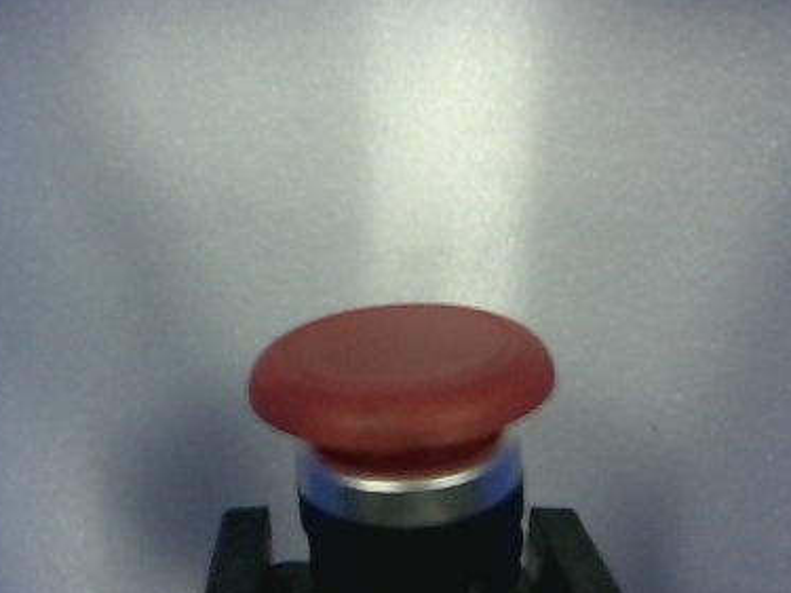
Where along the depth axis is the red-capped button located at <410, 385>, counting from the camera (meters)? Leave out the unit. 0.133
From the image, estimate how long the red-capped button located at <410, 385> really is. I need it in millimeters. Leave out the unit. 42
